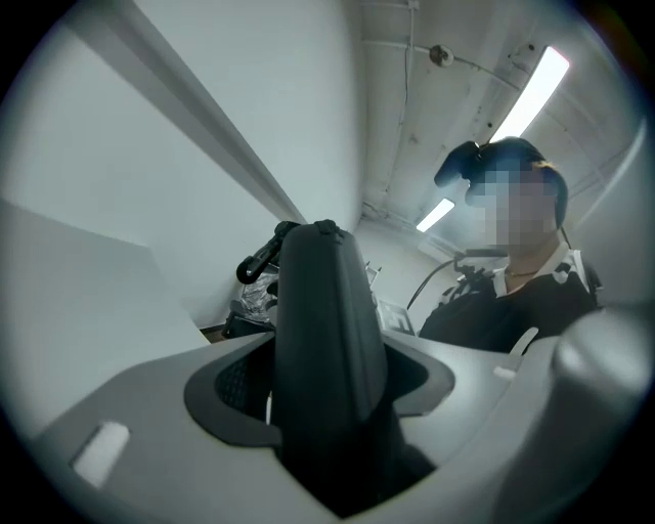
Operator: What's the spatial distance between pixel (419, 250) and pixel (243, 250) (meters)? Digits only.
Robot: 3.80
Operator: Is it the case that pixel (197, 200) is closer to the camera than pixel (368, 251)?
Robot: Yes.
Operator: Relative to pixel (229, 209), how far back does pixel (243, 250) sit (meters)? Digits only.
Robot: 0.27
Operator: Depth difference? pixel (416, 258) vs. pixel (326, 182). Answer in meters. Digits only.
Robot: 1.90
